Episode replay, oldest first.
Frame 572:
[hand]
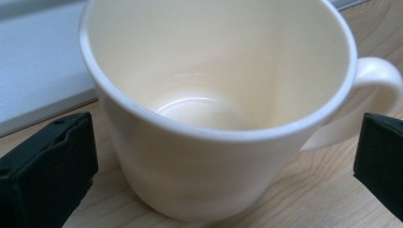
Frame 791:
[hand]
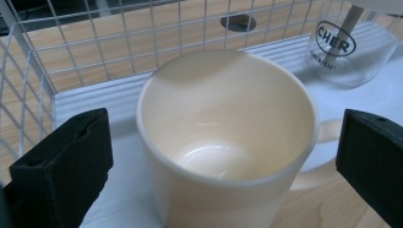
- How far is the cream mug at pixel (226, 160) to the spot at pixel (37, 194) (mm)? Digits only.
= 144
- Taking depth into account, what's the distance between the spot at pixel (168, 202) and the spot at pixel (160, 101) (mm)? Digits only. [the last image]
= 56
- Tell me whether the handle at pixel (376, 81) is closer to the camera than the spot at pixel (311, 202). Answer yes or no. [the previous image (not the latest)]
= yes
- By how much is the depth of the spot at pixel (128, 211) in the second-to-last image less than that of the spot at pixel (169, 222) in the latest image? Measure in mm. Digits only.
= 30
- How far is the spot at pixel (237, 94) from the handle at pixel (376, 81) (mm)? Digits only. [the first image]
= 76
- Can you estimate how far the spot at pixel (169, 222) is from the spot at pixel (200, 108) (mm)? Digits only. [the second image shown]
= 74
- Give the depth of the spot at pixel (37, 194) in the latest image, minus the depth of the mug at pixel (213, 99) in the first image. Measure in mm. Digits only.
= -104
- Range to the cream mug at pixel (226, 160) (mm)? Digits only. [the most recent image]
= 194
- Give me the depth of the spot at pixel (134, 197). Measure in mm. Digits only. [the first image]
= 139
